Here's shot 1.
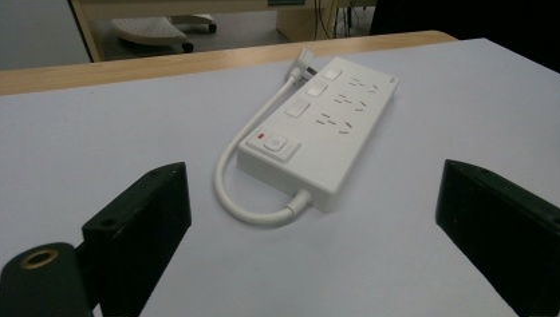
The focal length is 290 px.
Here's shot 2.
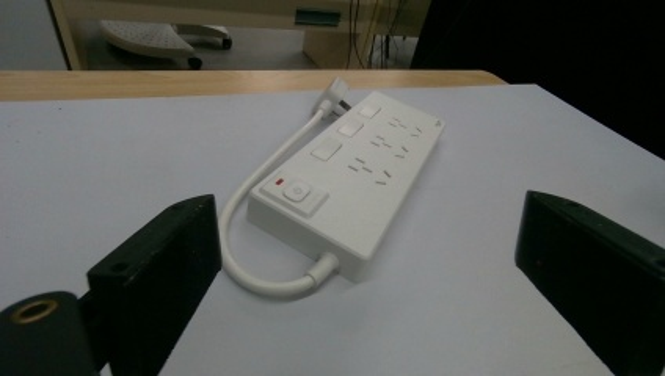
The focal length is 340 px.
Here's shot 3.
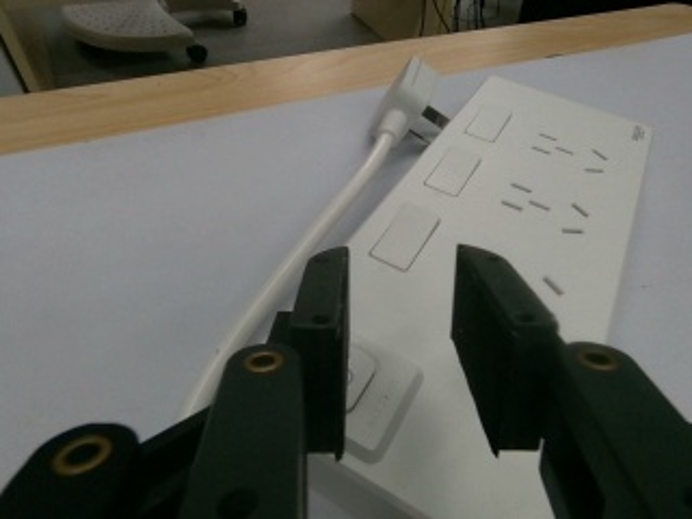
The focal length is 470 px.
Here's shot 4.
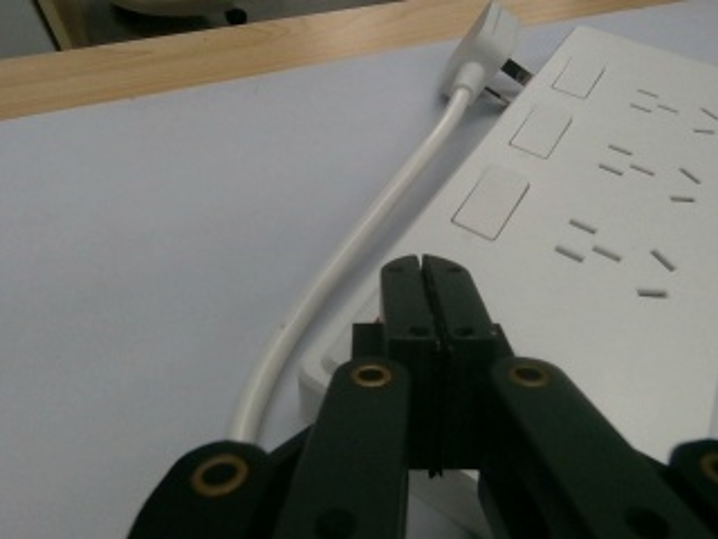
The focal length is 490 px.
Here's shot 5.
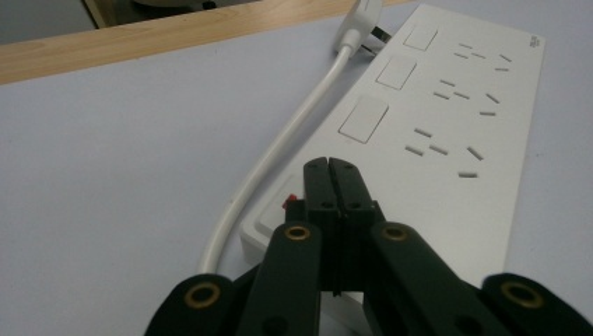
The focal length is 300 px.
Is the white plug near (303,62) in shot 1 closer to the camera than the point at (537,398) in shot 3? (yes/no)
No
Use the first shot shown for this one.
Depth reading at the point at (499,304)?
18.7 centimetres
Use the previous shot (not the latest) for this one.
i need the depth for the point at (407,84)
23.1 centimetres
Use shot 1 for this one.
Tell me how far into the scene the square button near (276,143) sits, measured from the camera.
23.4 centimetres
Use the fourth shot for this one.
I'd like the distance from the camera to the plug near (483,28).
19.6 centimetres
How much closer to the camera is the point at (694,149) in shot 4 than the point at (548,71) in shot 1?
31.1 centimetres
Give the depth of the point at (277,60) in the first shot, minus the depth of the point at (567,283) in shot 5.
31.6 centimetres
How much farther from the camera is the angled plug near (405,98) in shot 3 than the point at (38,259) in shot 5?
9.1 centimetres
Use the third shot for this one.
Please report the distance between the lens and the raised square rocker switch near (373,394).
11.9 centimetres
